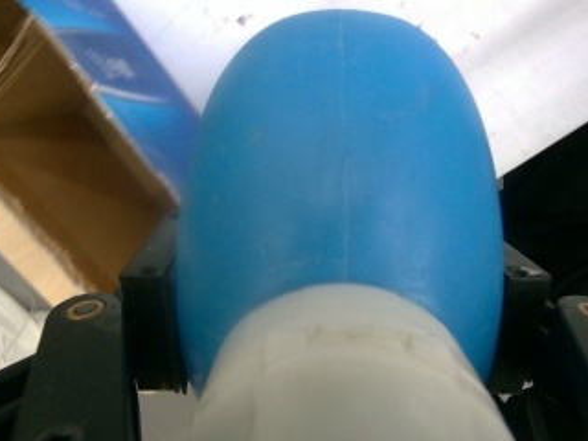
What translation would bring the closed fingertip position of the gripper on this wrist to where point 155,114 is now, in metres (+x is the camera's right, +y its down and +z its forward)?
(-0.106, -0.085, 0.173)

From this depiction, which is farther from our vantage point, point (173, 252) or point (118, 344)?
point (173, 252)

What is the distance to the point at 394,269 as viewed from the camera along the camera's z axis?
66 millimetres

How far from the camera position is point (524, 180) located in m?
0.561

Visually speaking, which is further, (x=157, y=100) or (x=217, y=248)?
(x=157, y=100)

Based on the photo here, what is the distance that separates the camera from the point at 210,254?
0.071 meters

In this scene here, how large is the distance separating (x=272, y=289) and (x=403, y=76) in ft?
0.147

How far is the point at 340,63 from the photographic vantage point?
0.073 metres

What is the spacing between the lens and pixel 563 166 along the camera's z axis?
522 mm

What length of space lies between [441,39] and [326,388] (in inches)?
14.73

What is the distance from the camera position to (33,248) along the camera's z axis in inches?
17.76

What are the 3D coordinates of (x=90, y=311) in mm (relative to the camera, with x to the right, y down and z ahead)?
(-37, 17, 71)

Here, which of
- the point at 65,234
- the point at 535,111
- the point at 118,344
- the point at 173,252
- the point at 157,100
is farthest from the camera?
the point at 535,111

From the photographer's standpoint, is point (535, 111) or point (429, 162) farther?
point (535, 111)

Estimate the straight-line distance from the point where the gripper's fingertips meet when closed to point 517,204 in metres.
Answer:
0.547

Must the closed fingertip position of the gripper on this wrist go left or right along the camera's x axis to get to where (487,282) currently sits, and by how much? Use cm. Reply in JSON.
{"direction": "right", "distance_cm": 3.1}

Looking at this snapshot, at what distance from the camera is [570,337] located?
0.068 m

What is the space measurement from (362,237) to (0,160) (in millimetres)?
286

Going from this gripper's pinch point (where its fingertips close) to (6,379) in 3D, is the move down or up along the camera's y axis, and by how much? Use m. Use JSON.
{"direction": "down", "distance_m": 0.020}

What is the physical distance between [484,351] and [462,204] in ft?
0.090

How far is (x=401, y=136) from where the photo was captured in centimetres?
6.9

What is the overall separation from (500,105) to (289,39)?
0.352 m

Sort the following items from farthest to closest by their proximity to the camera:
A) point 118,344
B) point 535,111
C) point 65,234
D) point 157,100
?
point 535,111 > point 157,100 > point 65,234 > point 118,344

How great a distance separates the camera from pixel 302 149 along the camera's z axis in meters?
0.068

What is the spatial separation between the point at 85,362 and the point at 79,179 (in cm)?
30.6

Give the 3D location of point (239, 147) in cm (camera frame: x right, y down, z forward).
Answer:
(-1.0, -1.3, 7.1)

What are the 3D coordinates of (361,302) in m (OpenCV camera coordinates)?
(0.010, 0.012, 0.061)
